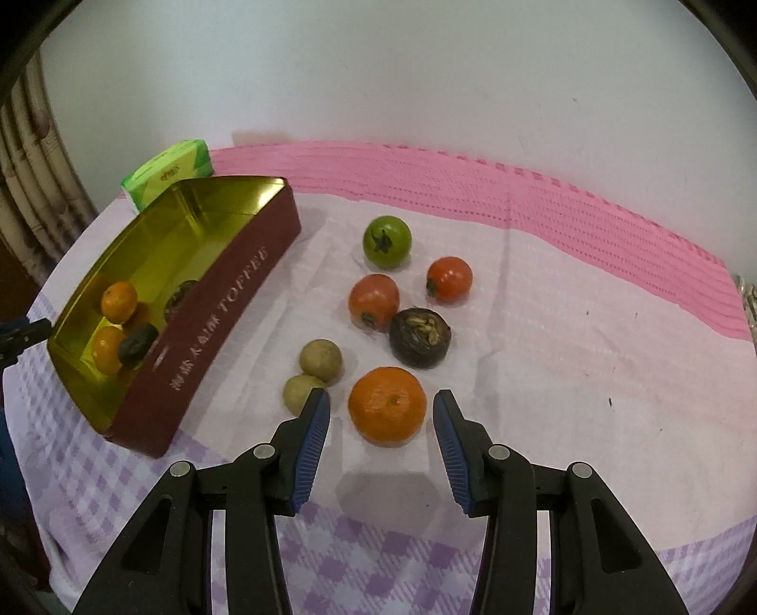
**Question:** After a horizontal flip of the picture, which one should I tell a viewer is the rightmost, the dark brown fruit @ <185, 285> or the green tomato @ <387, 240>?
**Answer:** the dark brown fruit

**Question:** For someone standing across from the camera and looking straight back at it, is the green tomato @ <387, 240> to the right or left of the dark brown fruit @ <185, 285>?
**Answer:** left

